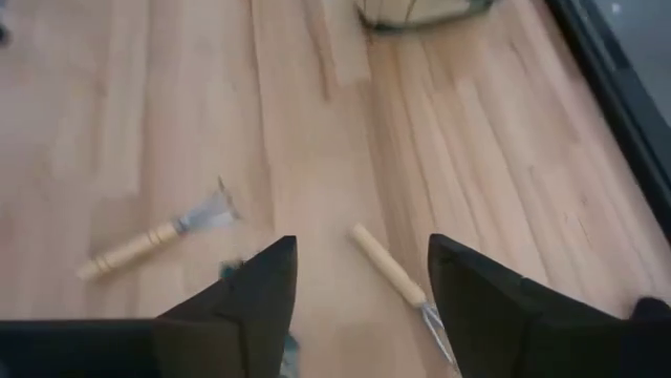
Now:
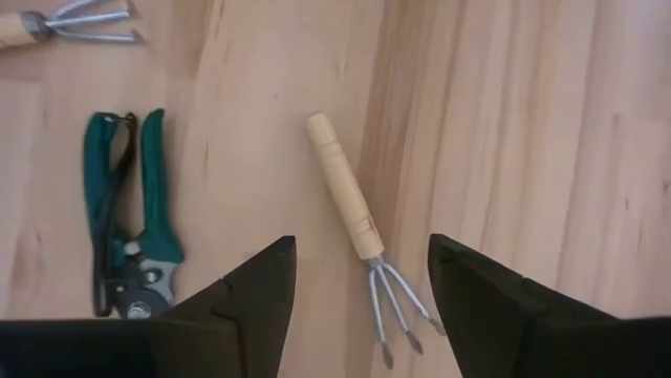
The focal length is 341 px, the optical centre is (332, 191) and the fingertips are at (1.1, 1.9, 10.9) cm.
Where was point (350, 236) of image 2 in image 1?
[400, 292]
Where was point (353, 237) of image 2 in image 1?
[402, 292]
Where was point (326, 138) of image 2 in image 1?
[365, 235]
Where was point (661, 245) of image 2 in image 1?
[603, 239]
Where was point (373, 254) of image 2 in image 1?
[420, 301]
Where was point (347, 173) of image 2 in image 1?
[385, 253]
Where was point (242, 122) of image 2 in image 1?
[309, 244]
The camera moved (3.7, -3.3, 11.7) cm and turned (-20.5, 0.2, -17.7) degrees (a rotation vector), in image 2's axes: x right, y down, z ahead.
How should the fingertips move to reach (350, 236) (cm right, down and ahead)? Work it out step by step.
Match in image 1: (400, 292)
Lens distortion: small
Without the rotation = (400, 292) rotated by (20.5, -0.2, 17.7) degrees = (382, 184)
Parallax in y = 184 - 236 = -52 px
Pixels from centre = 184 - 191 = -7 px
Depth = (focal length · move down - pixels from centre · move ahead) / parallax = (341 · (-3.3) - (-7) · 11.7) / (-52) = (-1125.3 - (-81.9)) / (-52) = -1043.4 / (-52) = 20.1 cm
Right of the camera = (x - centre x) · depth / focal length = (350 - 332) · 20.1 / 341 = 1.1 cm
Down from the camera = (y - centre y) · depth / focal length = (236 - 191) · 20.1 / 341 = 2.7 cm
From the fingertips = (right, down, depth) - fingertips = (1.1, 2.7, 20.1) - (1.1, 1.9, 10.9) = (0.0, 0.8, 9.2) cm
Between the fingers? no
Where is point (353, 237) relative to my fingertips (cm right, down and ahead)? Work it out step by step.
Match in image 1: (402, 292)
Lens distortion: small
Without the rotation = (402, 292) rotated by (20.5, -0.2, 17.7) degrees = (383, 184)
Parallax in y = 184 - 237 = -53 px
Pixels from centre = 184 - 191 = -7 px
Depth = (focal length · move down - pixels from centre · move ahead) / parallax = (341 · (-3.3) - (-7) · 11.7) / (-53) = (-1125.3 - (-81.9)) / (-53) = -1043.4 / (-53) = 19.7 cm
Right of the camera = (x - centre x) · depth / focal length = (353 - 332) · 19.7 / 341 = 1.2 cm
Down from the camera = (y - centre y) · depth / focal length = (237 - 191) · 19.7 / 341 = 2.7 cm
From the fingertips = (right, down, depth) - fingertips = (1.2, 2.7, 19.7) - (1.1, 1.9, 10.9) = (0.1, 0.8, 8.8) cm
Between the fingers? no
